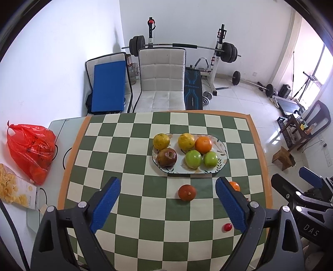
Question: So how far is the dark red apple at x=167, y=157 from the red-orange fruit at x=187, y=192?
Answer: 4.9 in

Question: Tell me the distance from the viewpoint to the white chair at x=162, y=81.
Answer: 42.3 in

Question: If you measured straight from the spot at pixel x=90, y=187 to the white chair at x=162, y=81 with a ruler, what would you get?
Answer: 40.0 in

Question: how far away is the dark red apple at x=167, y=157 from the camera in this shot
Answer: 15.7 in

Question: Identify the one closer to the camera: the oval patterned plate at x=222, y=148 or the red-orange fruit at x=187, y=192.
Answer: The red-orange fruit

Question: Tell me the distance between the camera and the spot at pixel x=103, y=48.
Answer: 41.9 in

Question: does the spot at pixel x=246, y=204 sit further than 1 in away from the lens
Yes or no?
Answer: Yes

